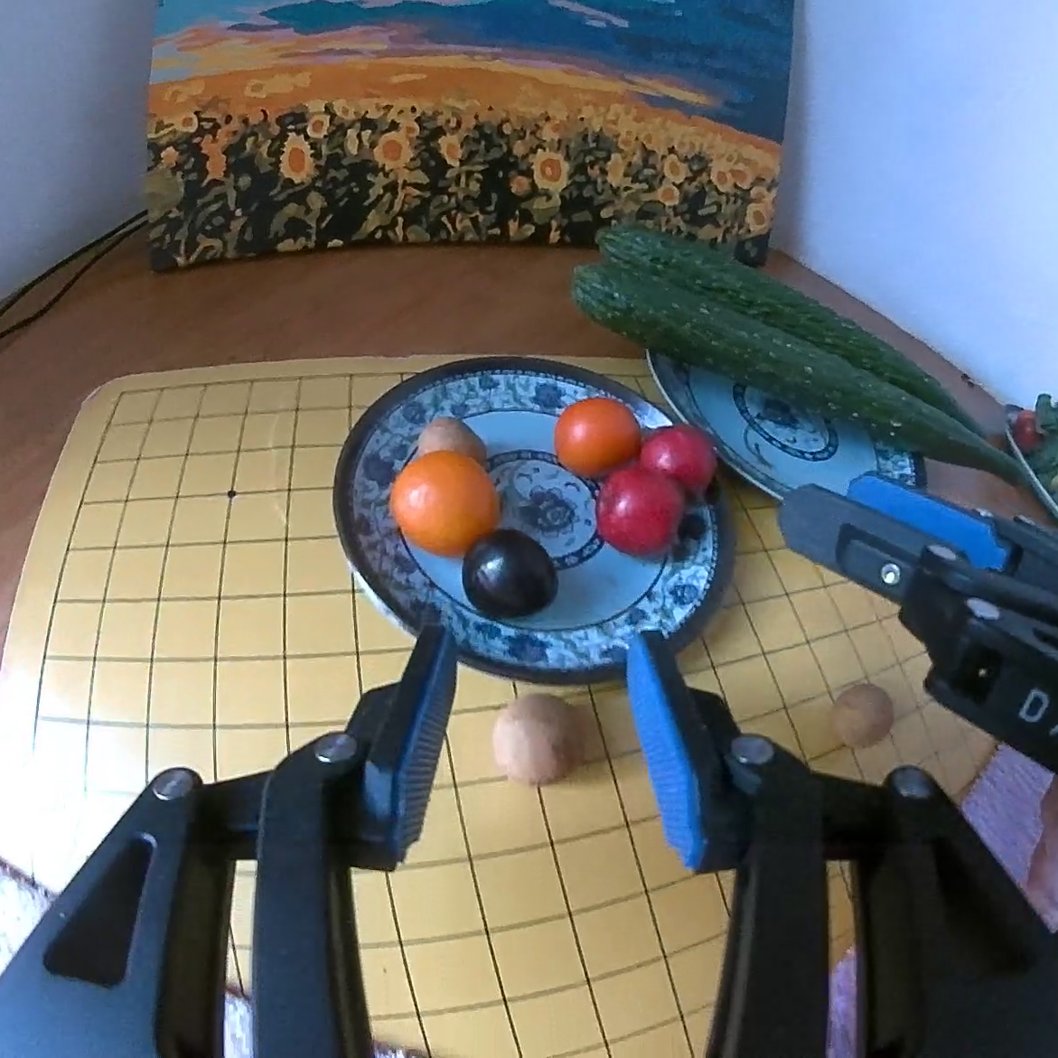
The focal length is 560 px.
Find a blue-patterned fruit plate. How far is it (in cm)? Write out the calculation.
Pixel: (613, 594)
Edges: (355, 424), (710, 611)
Size in the image = sqrt((710 - 355)^2 + (611 - 424)^2) = 401 px
Actual size: about 14.5 cm
Distance from the camera = focal length * actual size / size in the image = 560 * 14.5 / 401 = 20.2 cm
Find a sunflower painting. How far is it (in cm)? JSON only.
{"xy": [378, 60], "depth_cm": 25.7}
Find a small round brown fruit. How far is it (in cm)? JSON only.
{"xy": [538, 734], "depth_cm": 13.6}
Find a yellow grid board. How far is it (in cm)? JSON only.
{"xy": [191, 619], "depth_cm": 15.4}
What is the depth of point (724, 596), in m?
0.185
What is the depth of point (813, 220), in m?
0.455
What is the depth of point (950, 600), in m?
0.085
